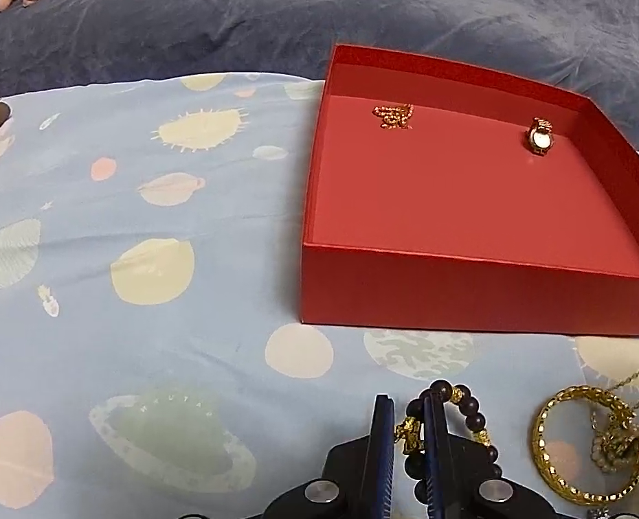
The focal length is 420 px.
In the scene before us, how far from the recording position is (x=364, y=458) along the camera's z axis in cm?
8.9

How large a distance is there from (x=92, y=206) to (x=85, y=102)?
161mm

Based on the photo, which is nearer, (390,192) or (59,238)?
(59,238)

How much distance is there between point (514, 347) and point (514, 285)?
0.133ft

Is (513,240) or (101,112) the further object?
(101,112)

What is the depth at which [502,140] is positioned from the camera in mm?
329

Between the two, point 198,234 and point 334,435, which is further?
point 198,234

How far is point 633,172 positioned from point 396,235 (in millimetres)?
203

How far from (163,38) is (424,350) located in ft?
2.565

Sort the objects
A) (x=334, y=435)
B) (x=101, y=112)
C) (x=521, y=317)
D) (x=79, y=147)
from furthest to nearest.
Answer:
(x=101, y=112) → (x=79, y=147) → (x=521, y=317) → (x=334, y=435)

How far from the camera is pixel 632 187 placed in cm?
25.9

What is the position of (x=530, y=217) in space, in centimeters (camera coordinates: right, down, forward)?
(13.9, -3.1, 26.1)

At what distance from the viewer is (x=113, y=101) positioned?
0.326 meters

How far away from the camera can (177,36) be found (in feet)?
2.297

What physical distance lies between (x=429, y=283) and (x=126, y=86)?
343 mm

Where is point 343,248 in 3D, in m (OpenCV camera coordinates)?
(0.009, -0.004, 0.157)

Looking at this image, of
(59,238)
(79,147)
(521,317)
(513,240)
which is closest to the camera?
(521,317)

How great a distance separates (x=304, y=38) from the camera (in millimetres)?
703

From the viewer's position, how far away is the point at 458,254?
231 millimetres

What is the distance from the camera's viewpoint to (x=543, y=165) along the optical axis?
31.0 cm

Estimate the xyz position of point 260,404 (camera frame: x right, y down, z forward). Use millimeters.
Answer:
(-25, 57, 164)

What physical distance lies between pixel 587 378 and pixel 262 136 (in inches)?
10.10

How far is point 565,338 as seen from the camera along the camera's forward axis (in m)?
0.194
